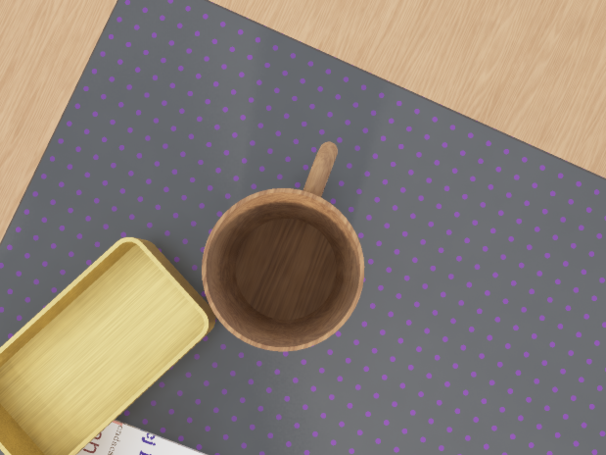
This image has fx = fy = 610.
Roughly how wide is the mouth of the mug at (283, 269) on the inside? ~3 in
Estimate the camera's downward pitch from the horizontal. ~86 degrees
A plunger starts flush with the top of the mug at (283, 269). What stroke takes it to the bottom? ~4 in
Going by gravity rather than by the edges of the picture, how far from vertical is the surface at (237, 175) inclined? ~90 degrees
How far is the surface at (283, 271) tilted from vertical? ~90 degrees
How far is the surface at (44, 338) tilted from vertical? ~90 degrees
